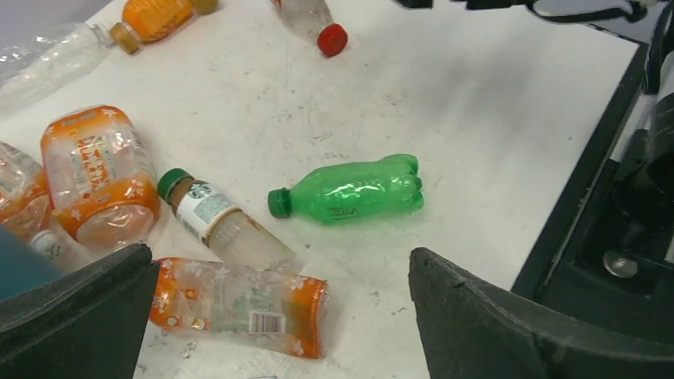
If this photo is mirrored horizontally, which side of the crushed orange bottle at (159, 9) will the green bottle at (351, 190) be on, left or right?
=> left
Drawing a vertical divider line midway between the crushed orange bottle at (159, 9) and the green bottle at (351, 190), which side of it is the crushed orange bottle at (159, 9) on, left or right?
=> left
